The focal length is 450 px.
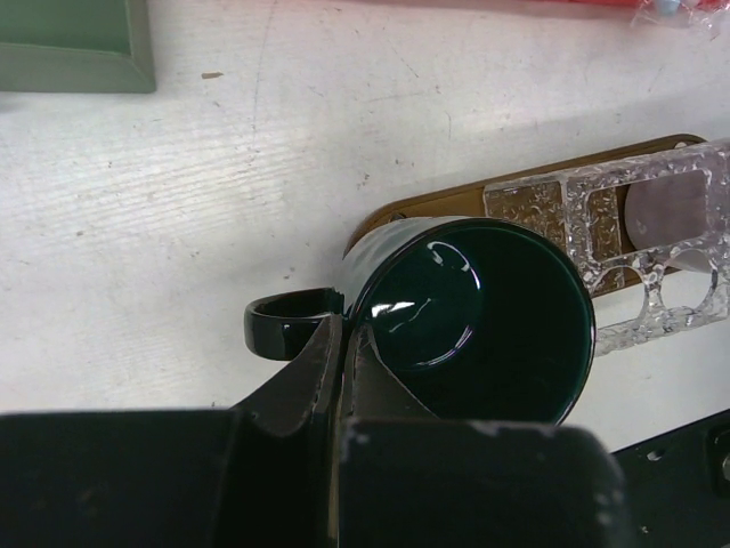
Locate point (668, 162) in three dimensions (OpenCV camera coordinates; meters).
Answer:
(0.156, -0.059, 0.225)

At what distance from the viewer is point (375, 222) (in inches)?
10.90

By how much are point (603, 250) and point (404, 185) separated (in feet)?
0.491

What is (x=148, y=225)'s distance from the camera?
27.2 cm

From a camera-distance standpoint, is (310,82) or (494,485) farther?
(310,82)

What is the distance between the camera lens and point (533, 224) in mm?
301

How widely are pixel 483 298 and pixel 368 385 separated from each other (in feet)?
0.412

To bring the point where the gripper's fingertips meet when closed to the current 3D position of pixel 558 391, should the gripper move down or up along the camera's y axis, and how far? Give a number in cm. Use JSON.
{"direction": "down", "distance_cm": 2.3}

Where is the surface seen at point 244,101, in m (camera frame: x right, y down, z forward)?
(-0.073, -0.110, 0.275)

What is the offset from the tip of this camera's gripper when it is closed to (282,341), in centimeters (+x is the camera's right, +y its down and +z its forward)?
(-2.4, 0.5, 1.2)

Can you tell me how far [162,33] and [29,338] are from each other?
19.7 centimetres

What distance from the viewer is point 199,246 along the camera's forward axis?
280mm

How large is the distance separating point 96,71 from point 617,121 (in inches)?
13.66

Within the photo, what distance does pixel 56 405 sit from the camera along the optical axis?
0.897ft

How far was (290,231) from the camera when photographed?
292 mm

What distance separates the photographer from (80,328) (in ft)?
0.889

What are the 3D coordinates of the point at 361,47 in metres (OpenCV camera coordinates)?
(-0.001, -0.149, 0.287)

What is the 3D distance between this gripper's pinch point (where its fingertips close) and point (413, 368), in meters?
0.067

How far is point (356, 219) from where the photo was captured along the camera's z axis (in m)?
0.301

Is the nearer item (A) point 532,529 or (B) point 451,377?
(A) point 532,529

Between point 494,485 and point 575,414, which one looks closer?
point 494,485

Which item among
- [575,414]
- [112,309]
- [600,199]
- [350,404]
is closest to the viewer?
[350,404]

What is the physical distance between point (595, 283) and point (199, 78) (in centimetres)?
25.4

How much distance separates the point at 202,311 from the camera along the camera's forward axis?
0.286 m

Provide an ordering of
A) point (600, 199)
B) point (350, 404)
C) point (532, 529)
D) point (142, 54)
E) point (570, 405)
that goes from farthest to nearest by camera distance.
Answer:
1. point (600, 199)
2. point (142, 54)
3. point (570, 405)
4. point (350, 404)
5. point (532, 529)

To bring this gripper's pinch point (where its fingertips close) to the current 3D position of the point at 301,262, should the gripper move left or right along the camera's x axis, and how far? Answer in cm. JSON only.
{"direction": "left", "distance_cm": 3.5}

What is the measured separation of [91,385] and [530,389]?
0.844 feet
